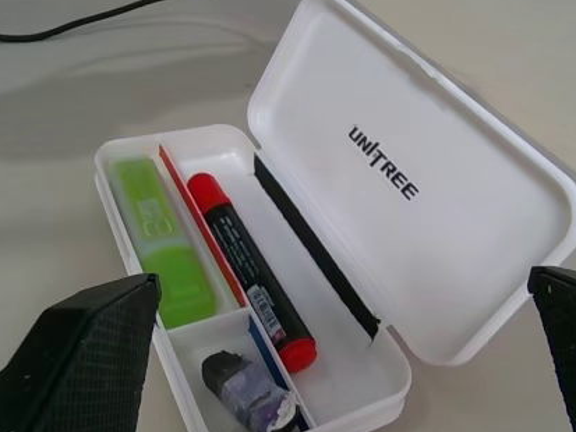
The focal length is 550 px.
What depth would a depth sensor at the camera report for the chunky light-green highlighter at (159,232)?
The range from the camera to the chunky light-green highlighter at (159,232) is 247mm.

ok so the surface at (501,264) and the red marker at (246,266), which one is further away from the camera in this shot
Given the surface at (501,264) and the red marker at (246,266), the farther one from the lens is the red marker at (246,266).

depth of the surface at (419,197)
The distance from the camera to the surface at (419,197) is 224mm.

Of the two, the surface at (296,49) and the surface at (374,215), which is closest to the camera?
Depth-wise, of the surface at (296,49) and the surface at (374,215), the nearer is the surface at (374,215).

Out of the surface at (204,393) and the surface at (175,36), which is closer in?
Measured from the camera, the closer of the surface at (204,393) and the surface at (175,36) is the surface at (204,393).

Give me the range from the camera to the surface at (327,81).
The range from the camera to the surface at (327,81) is 284mm.

